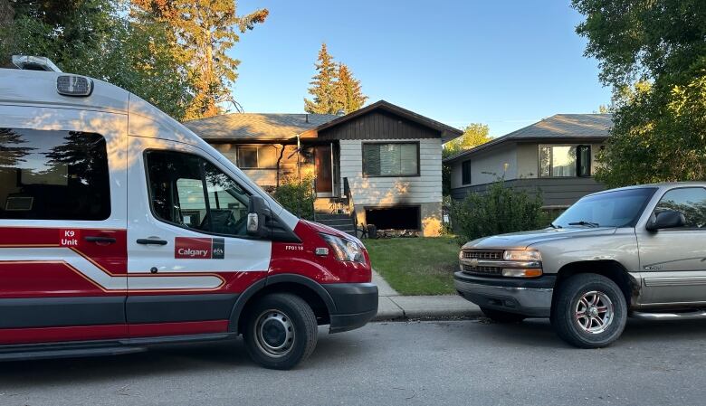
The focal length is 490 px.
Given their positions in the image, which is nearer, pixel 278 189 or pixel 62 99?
pixel 62 99

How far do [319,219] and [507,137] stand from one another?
8.33 metres

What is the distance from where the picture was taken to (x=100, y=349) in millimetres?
4406

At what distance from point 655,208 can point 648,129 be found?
513cm

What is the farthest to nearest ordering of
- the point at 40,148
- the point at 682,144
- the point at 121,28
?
the point at 121,28 > the point at 682,144 > the point at 40,148

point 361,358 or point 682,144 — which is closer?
point 361,358

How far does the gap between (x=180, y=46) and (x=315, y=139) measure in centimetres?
2343

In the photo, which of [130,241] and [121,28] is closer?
[130,241]

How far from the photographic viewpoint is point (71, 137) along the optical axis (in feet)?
14.9

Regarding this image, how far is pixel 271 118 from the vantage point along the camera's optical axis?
2164 cm

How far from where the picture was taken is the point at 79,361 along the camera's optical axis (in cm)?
527

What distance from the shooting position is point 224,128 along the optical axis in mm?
19203

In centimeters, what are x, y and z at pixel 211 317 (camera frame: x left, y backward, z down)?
(135, -468, 109)

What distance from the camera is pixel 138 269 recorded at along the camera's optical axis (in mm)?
4496

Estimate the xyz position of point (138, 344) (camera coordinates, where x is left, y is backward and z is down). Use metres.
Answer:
(1.97, -4.50, 1.29)

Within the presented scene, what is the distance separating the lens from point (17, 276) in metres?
4.24

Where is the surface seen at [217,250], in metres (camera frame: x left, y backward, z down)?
(1.29, -4.68, 0.46)

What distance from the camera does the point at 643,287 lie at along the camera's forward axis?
18.2 feet

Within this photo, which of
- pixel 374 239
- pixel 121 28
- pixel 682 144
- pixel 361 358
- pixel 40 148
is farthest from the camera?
pixel 374 239

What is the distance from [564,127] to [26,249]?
20.1 m

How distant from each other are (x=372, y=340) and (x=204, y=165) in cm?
294

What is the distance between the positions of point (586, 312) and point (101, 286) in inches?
196

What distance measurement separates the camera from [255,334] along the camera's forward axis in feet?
16.0
